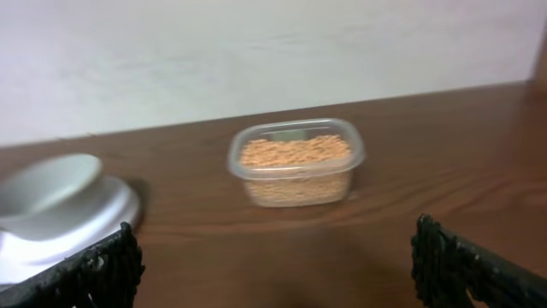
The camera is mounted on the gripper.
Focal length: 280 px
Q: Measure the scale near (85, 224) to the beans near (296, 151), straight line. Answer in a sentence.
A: I get 10.3 in.
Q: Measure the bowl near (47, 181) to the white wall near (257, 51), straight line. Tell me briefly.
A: Approximately 16.0 in.
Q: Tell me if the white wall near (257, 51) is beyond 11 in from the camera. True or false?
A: true
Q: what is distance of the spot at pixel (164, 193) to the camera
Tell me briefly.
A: Around 16.5 in.
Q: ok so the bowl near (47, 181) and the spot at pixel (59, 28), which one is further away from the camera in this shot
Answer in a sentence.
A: The spot at pixel (59, 28) is deeper.
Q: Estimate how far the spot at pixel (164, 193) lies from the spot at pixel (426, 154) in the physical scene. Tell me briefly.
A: About 15.5 in apart.
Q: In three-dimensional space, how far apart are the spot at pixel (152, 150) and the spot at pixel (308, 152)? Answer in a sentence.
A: I'd say 13.5 in.
